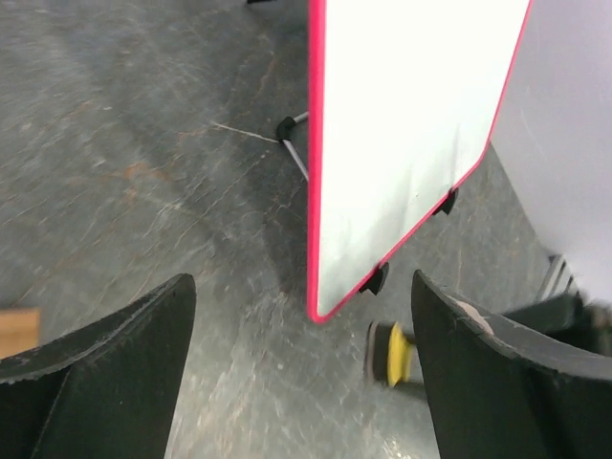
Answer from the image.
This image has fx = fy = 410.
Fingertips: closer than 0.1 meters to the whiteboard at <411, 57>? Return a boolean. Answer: false
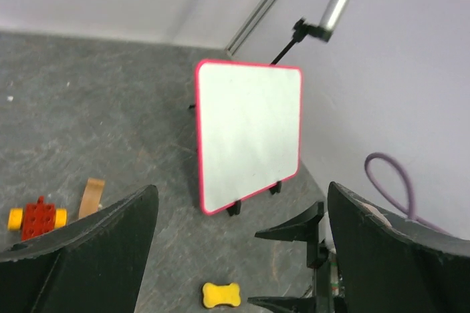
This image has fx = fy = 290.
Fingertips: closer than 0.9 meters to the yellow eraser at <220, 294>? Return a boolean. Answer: true
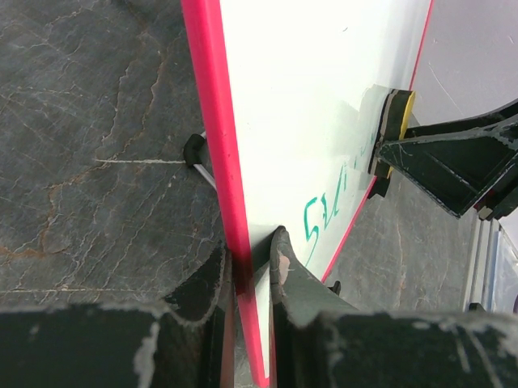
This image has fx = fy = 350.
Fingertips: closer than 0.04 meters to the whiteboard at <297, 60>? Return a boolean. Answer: false
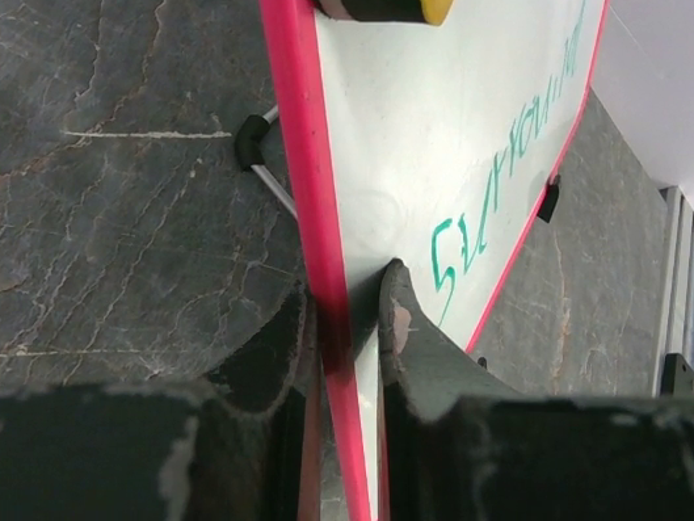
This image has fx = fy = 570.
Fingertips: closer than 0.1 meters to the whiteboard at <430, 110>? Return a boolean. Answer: true
